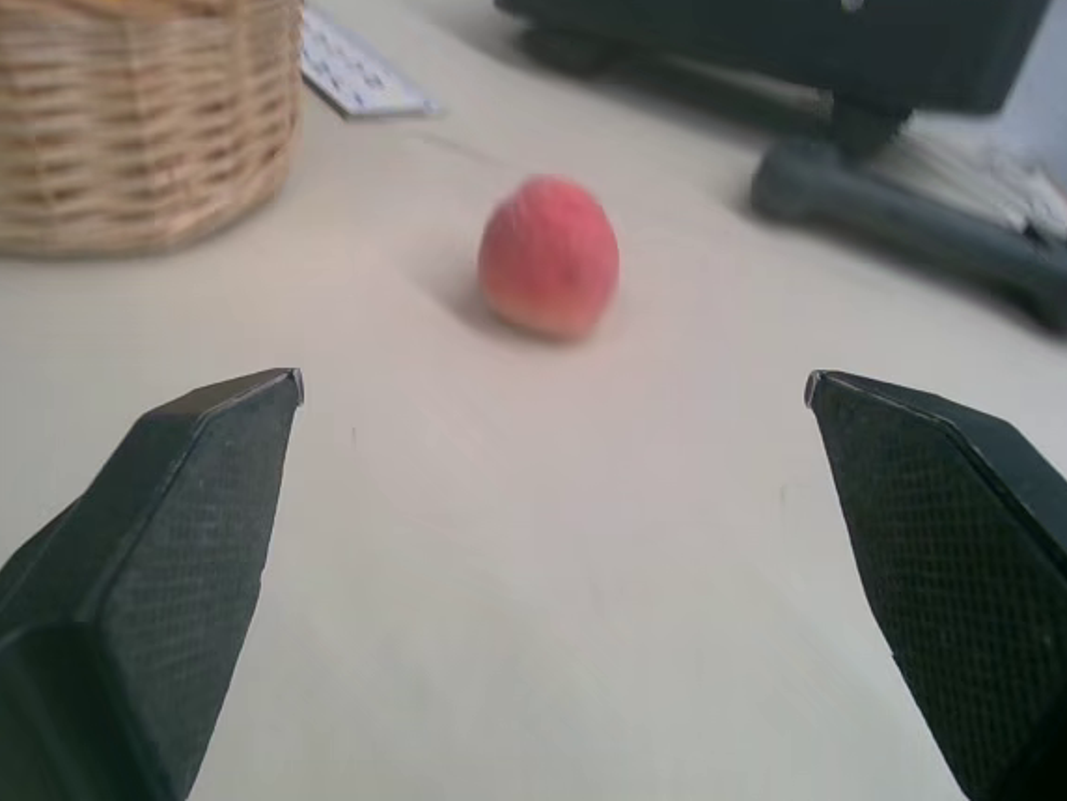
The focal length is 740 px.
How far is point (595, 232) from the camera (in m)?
0.289
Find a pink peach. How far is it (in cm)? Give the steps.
Pixel: (547, 251)
Endpoints: (485, 231), (617, 281)
Apparent size = √((617 - 485)² + (281 - 231)²) = 141 px
True size ≈ 5.7 cm
Distance = focal length · true size / apparent size = 740 · 5.7 / 141 = 29.9 cm
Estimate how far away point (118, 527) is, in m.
0.060
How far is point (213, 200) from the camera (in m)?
0.282
